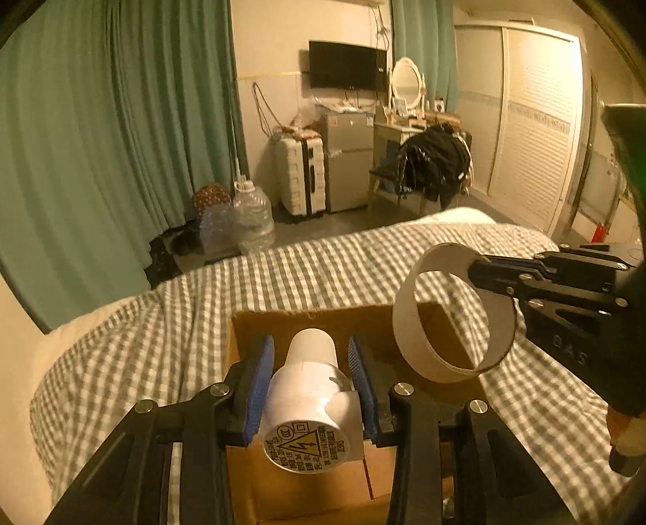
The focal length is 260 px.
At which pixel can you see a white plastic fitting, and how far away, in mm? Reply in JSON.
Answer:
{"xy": [309, 401], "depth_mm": 80}

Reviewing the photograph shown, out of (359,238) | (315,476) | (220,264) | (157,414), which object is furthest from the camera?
(359,238)

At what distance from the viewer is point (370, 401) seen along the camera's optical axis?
0.07 metres

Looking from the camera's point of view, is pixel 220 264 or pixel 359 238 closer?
pixel 220 264

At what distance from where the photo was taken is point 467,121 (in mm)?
2176

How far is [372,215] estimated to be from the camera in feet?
6.34

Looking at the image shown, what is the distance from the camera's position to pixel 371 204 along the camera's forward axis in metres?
2.02

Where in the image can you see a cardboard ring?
(406, 336)

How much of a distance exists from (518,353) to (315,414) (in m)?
0.34

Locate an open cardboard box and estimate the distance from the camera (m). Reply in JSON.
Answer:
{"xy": [304, 492], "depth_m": 0.171}

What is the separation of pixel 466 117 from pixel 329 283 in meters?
2.88

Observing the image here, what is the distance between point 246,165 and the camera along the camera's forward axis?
1909mm

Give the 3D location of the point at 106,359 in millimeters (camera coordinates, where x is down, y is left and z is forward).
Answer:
(109, 250, 203)

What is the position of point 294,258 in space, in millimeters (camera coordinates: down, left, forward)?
(-8, 50, 450)

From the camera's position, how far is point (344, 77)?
1697 mm

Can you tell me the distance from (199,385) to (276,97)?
2.02 metres

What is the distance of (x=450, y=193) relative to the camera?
49.58 inches

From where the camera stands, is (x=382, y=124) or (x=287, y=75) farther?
(x=382, y=124)

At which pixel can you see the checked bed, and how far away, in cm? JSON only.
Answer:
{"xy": [160, 345], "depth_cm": 26.8}

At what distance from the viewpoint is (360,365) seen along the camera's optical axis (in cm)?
9.2

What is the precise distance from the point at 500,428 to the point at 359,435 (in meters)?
0.05
